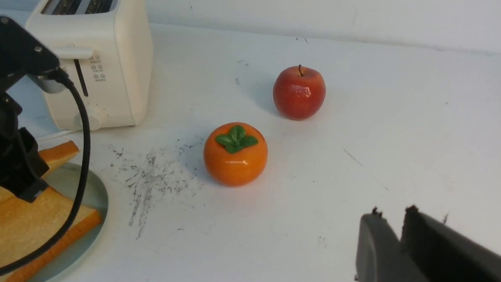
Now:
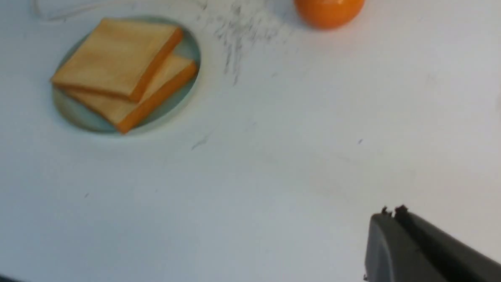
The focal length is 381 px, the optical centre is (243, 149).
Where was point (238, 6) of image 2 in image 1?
[153, 156]
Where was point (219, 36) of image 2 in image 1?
[129, 186]
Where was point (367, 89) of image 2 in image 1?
[269, 247]
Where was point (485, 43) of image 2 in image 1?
[369, 207]
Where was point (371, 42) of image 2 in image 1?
[273, 200]
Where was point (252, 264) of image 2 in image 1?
out of view
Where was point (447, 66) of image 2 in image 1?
[339, 227]
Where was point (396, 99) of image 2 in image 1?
[296, 258]
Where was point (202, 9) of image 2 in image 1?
[117, 156]
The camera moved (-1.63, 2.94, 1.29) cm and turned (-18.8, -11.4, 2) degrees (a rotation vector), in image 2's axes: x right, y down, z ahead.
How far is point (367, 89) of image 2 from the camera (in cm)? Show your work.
Match in image 1: (269, 247)
Lens distortion: small
Without the rotation = (269, 247) rotated by (18.8, 11.4, -2) degrees = (347, 118)
Parallax in y = 118 - 89 = 29 px
Pixels from centre = 118 - 149 = -31 px
Depth = (focal length * move down - pixels from centre * move ahead) / parallax = (381 * 2.94 - (-31) * 1.29) / 29 = (1120.14 - (-39.99)) / 29 = 1160.13 / 29 = 40.0 cm
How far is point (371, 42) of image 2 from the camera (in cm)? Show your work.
Match in image 1: (273, 200)
Lens distortion: small
Without the rotation = (273, 200) rotated by (18.8, 11.4, -2) degrees = (353, 70)
Parallax in y = 70 - 42 = 28 px
Pixels from centre = 70 - 149 = -79 px
Depth = (focal length * move down - pixels from centre * move ahead) / parallax = (381 * 2.94 - (-79) * 1.29) / 28 = (1120.14 - (-101.91)) / 28 = 1222.05 / 28 = 43.6 cm
